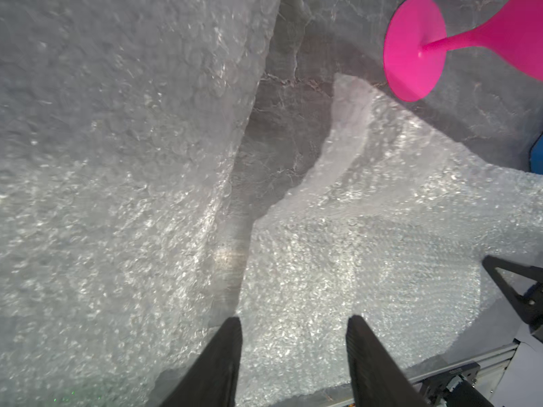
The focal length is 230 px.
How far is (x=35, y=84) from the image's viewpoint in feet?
0.381

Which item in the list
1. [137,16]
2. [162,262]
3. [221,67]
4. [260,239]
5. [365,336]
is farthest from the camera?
[260,239]

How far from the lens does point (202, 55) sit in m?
0.136

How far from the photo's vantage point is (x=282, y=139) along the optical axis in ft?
0.557

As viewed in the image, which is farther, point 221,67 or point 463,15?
point 463,15

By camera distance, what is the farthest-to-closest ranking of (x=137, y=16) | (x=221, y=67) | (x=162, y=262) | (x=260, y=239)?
(x=260, y=239) > (x=162, y=262) > (x=221, y=67) > (x=137, y=16)

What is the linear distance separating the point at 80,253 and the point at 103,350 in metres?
0.069

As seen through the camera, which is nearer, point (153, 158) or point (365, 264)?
point (153, 158)

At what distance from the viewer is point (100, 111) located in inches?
4.98

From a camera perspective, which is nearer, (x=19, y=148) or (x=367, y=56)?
(x=19, y=148)

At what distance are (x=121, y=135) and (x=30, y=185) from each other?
4.8 centimetres

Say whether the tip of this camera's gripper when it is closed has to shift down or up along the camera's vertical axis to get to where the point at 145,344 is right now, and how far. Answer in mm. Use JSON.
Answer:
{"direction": "down", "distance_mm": 46}

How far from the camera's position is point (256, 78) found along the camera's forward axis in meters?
0.151

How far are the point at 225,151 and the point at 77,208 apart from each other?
0.087 meters

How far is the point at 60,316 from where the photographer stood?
14.7 cm

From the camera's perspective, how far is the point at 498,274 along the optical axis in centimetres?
26.7

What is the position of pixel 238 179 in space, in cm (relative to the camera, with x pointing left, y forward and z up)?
(2.3, 16.7, 1.6)

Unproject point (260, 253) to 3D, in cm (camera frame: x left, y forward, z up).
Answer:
(0.8, 19.2, -3.9)

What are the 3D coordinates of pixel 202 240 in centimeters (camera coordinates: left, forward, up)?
(4.9, 17.0, -2.5)

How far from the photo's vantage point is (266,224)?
18.6 cm

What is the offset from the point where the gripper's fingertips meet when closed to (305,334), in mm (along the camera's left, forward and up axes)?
(-29, 142, -78)

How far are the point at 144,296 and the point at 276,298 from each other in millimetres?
105

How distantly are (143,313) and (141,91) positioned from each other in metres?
0.136

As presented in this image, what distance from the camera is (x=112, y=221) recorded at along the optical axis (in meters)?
0.142

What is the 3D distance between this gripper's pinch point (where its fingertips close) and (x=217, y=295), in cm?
10.8

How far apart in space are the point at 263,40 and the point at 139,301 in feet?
0.595

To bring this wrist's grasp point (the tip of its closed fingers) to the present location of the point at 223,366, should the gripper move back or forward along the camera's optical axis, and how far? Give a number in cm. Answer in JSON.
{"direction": "back", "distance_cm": 2.1}
